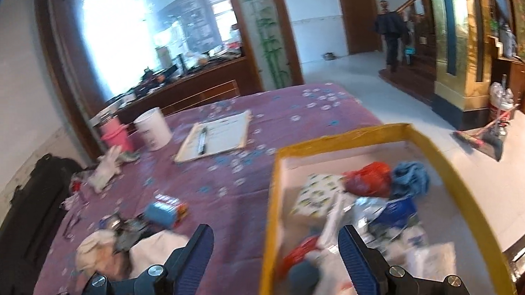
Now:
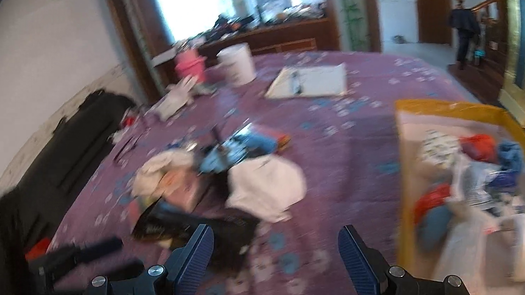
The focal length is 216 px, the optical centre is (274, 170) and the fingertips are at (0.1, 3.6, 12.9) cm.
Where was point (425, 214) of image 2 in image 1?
[288, 272]
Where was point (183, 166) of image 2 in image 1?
[109, 243]
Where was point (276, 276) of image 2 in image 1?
out of view
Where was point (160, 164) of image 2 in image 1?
[91, 244]
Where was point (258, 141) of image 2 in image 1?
[159, 216]
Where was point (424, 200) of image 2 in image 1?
[289, 257]
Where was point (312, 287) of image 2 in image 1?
out of view
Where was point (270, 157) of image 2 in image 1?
[163, 232]
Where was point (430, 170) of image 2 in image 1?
[307, 219]
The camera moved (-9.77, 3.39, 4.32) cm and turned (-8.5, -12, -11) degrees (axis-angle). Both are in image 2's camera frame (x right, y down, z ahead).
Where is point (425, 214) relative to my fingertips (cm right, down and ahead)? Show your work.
Match in image 1: (288, 272)
Lens distortion: too large to triangulate
Depth by eye ≈ 15.8 cm
Right of the camera ≈ 13.7 cm
Down from the camera ≈ 4.0 cm
Offset = (right, down, depth) − fingertips = (13.7, 4.0, 15.8) − (0.1, 3.6, 12.9) = (13.6, 0.4, 2.9) cm
If I closed now, would that point be between the fingertips? no
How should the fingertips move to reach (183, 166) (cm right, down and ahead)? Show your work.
Match in image 1: (109, 243)
Lens distortion: too large to triangulate
Depth by eye ≈ 27.8 cm
Right of the camera ≈ -12.4 cm
Down from the camera ≈ -0.5 cm
Offset = (right, down, depth) − fingertips = (-12.4, -0.5, 27.8) − (0.1, 3.6, 12.9) = (-12.5, -4.1, 14.9) cm
If I closed now, would that point be between the fingertips? no
